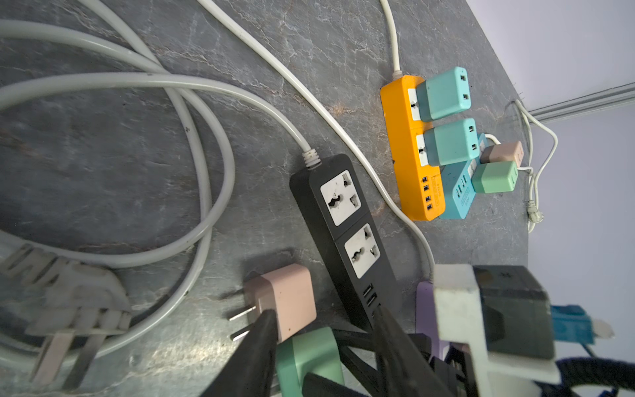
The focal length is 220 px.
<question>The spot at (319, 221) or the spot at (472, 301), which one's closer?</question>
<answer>the spot at (472, 301)</answer>
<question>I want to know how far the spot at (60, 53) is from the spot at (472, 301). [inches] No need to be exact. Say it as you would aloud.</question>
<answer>ten inches</answer>
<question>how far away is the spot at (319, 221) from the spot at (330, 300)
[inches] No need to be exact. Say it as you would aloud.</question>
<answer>three inches</answer>
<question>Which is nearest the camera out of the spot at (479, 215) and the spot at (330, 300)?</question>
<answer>the spot at (330, 300)</answer>
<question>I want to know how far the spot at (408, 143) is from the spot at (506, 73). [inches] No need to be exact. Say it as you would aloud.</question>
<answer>twenty-one inches</answer>
